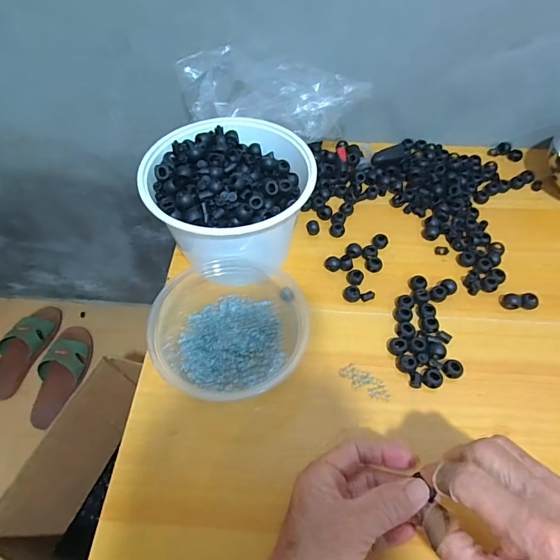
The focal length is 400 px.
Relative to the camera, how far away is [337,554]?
0.234 metres

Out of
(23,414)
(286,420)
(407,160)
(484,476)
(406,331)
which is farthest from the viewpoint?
(23,414)

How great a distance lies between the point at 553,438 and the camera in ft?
1.188

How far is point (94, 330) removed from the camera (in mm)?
1001

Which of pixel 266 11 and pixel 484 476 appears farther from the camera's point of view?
pixel 266 11

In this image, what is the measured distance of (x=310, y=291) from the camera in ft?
1.433

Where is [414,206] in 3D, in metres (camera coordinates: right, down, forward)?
(0.171, -0.093, 0.512)

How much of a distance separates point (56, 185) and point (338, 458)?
0.651 meters

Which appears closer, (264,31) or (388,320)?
(388,320)

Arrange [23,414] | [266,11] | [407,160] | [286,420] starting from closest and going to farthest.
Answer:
[286,420] < [266,11] < [407,160] < [23,414]

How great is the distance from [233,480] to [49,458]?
43.1 cm

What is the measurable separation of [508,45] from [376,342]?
38.7cm

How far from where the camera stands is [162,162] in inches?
16.04

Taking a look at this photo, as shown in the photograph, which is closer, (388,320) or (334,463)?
(334,463)

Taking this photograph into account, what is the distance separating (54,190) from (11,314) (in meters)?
0.503

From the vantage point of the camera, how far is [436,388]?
0.378 m

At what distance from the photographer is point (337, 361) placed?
1.296ft

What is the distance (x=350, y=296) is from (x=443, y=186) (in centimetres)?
20.8

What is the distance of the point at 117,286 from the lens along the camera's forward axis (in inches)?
38.07

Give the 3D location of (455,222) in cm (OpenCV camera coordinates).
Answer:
(21.3, -7.0, 49.1)

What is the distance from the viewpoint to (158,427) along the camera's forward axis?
0.359 metres

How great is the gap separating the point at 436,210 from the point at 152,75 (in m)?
0.422

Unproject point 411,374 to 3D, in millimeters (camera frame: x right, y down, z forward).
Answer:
(125, 90, 384)
